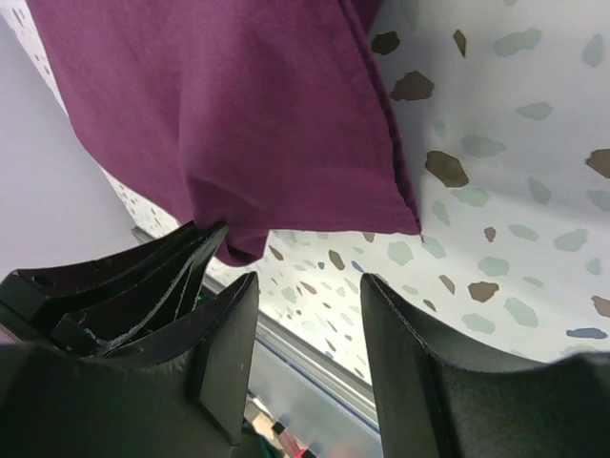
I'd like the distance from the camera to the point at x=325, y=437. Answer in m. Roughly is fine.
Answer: About 0.68 meters
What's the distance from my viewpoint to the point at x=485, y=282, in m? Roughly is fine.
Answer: About 0.19 meters
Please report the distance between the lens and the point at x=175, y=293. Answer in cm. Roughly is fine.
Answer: About 22 centimeters
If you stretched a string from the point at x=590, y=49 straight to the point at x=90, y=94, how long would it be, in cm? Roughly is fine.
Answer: About 27 centimeters
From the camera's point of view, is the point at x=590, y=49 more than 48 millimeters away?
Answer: Yes
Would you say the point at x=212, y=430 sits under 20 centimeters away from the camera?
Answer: Yes
